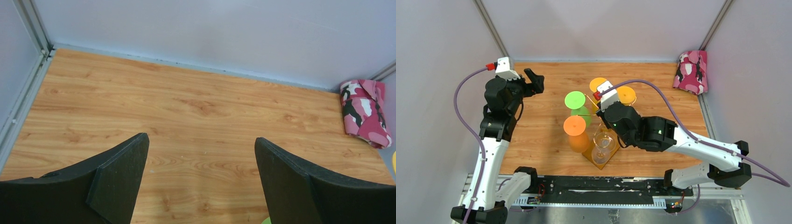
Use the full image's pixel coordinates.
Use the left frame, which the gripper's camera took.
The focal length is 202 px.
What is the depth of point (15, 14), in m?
0.46
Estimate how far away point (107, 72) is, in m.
0.57
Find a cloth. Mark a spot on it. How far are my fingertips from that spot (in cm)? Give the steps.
Where the fingertips would meet: pixel (200, 139), depth: about 14.9 cm
Cloth: pixel (364, 112), depth: about 74.2 cm
Ahead = object depth - fingertip depth = 74.2 - 14.9 = 59.3 cm
Right of the fingertips: about 60.8 cm
Down from the fingertips: about -2.5 cm
Distance = sqrt(ahead^2 + right^2 + down^2) = sqrt(59.3^2 + 60.8^2 + (-2.5)^2) = 85.0 cm
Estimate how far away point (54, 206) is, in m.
0.06
